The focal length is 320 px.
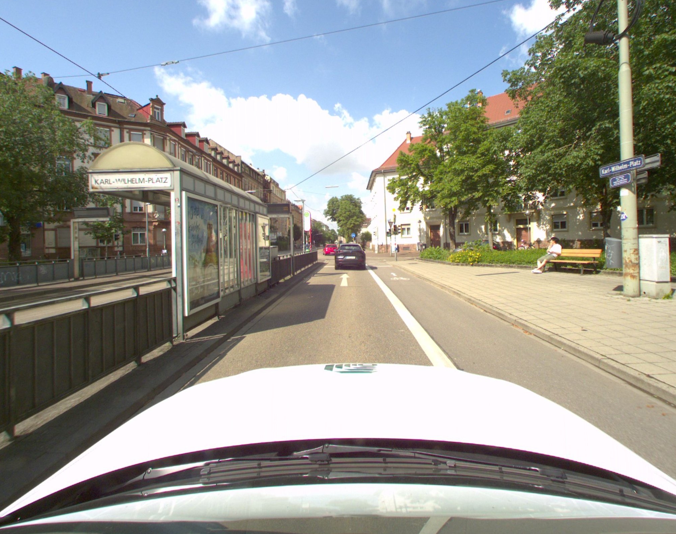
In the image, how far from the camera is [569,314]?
6.03 metres

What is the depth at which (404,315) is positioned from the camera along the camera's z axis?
6801 mm

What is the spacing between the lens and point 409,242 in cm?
3933

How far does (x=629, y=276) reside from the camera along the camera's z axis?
23.0ft

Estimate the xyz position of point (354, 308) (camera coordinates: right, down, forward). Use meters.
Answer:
(0.40, 0.92, 7.56)

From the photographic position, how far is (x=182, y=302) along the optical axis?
5028mm

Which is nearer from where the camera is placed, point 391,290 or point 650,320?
point 650,320

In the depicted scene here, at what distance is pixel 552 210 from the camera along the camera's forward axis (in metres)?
30.1

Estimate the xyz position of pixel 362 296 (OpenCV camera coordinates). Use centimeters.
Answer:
(69, 81, 911)

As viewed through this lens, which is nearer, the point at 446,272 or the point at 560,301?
the point at 560,301

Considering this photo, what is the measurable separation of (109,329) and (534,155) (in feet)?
44.6

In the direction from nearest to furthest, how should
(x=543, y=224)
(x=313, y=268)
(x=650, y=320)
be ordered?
1. (x=650, y=320)
2. (x=313, y=268)
3. (x=543, y=224)

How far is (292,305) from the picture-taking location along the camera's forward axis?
319 inches

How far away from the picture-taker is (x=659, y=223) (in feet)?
79.1

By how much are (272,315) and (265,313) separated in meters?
0.34

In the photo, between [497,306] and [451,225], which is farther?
[451,225]

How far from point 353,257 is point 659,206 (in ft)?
81.7

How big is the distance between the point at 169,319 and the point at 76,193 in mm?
22831

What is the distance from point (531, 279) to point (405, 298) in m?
4.72

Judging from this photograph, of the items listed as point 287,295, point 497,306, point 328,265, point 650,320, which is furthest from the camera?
point 328,265

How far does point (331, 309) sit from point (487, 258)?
11.1m

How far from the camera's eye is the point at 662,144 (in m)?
11.4

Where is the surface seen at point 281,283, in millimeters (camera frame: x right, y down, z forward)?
(-2006, 564, 11785)
